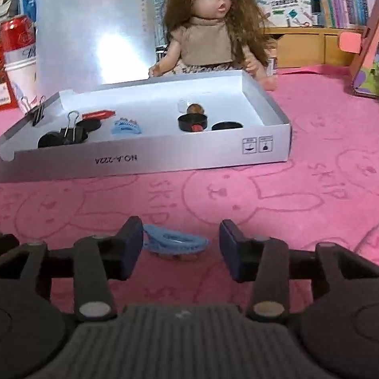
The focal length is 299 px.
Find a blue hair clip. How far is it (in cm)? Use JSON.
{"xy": [175, 243], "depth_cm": 16.5}
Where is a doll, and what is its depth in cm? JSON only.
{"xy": [213, 30], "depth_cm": 46.4}
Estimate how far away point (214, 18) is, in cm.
45.3
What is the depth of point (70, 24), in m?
0.486
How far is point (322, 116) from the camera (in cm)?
34.4
